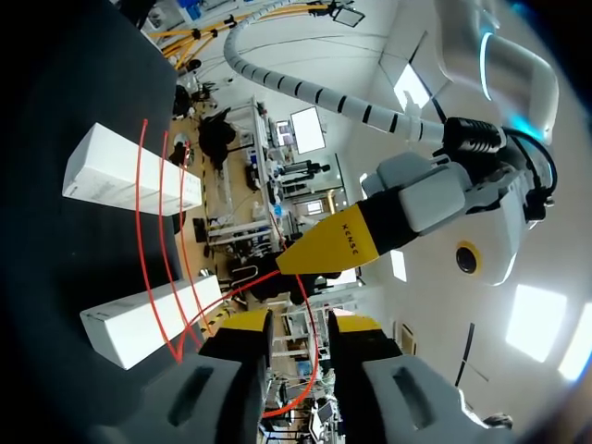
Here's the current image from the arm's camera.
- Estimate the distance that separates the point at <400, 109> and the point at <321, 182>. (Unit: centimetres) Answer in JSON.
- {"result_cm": 327.8}
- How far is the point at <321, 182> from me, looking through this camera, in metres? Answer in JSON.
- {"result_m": 5.289}
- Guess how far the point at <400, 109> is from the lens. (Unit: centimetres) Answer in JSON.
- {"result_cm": 215.6}
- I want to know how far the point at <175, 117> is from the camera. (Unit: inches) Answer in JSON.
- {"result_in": 54.6}
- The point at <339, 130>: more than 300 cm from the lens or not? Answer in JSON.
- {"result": true}
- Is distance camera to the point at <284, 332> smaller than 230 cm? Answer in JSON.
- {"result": false}
